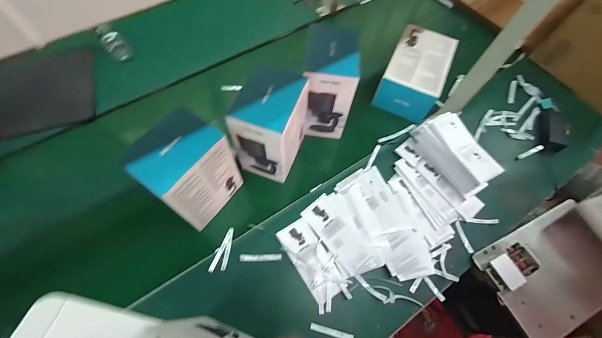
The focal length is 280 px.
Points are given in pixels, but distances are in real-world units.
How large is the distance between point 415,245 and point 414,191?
5.64 inches

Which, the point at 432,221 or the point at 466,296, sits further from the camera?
the point at 466,296

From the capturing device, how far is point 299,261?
2.056 ft

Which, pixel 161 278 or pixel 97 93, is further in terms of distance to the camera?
pixel 97 93

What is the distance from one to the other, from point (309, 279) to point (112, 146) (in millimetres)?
696

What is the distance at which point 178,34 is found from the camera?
0.96 metres

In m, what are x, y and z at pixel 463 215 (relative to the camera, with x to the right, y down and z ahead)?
(0.405, 0.116, 0.707)

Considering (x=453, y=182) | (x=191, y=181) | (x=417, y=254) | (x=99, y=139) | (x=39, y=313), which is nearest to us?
(x=39, y=313)

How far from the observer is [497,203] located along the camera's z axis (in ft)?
2.42

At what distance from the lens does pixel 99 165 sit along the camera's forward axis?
2.716ft

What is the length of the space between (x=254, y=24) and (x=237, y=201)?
717 mm

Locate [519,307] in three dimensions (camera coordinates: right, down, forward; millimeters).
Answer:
(465, 295, 603)

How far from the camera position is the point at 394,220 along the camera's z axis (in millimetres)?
646

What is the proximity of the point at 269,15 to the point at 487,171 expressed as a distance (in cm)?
91.8

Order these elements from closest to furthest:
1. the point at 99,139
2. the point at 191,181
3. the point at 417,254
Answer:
1. the point at 191,181
2. the point at 417,254
3. the point at 99,139

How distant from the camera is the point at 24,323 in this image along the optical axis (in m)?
0.30

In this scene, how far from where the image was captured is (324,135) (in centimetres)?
77.3

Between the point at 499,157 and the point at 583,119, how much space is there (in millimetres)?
305

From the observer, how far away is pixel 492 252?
649 mm

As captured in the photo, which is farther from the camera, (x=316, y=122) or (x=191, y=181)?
(x=316, y=122)

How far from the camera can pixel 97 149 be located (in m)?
0.82

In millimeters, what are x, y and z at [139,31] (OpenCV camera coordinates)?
(-499, -426, 876)

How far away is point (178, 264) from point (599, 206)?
0.97 meters
